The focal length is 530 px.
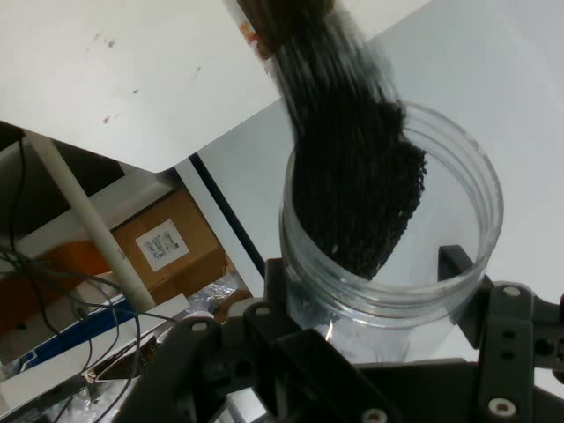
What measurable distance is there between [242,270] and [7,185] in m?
0.590

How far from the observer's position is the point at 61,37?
1.204 ft

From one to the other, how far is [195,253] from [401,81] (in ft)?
2.117

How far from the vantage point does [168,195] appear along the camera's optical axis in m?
1.354

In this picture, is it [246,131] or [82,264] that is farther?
[82,264]

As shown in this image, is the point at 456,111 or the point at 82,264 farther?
the point at 82,264

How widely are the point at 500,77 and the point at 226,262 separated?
73.5 cm

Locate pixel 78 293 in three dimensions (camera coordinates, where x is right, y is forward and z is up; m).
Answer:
(-0.454, 1.196, -0.185)

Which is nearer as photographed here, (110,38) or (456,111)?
(110,38)

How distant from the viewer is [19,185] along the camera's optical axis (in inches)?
49.03

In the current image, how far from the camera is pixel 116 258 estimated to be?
1124mm

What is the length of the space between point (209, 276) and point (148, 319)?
35.9 cm

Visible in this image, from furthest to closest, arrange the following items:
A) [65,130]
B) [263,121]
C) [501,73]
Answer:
[263,121]
[501,73]
[65,130]

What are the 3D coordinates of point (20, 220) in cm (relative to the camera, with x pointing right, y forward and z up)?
(-62.5, 128.4, -2.4)

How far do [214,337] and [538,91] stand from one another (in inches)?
40.03

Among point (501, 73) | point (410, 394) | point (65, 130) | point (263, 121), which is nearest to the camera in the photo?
point (410, 394)

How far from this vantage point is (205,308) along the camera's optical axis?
4.922ft

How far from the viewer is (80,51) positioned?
396mm

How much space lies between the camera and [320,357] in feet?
0.358

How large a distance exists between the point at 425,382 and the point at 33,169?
4.244 ft

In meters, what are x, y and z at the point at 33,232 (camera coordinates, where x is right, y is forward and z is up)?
(-0.558, 1.204, -0.048)

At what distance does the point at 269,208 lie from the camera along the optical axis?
1.131 metres

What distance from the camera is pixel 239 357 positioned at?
136 millimetres
